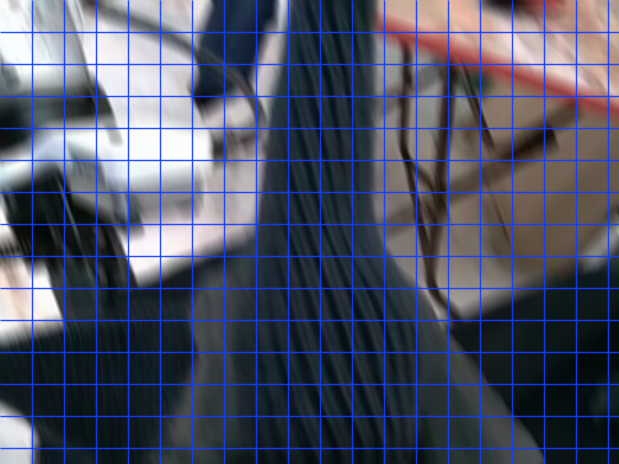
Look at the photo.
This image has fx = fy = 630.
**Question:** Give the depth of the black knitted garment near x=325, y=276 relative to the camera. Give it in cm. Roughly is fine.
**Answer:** 6

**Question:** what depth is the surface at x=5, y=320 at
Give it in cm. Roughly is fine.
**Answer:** 88

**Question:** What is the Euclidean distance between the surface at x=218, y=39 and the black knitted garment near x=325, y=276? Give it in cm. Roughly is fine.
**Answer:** 79

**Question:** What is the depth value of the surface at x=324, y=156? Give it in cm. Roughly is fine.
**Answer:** 6

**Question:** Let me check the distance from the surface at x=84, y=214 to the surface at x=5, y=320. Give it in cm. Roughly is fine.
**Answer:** 75

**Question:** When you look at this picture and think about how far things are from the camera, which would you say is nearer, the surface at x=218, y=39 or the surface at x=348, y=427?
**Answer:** surface at x=348, y=427

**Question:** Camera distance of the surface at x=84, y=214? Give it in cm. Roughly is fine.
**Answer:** 24

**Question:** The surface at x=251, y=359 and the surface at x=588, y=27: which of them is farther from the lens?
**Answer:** surface at x=588, y=27

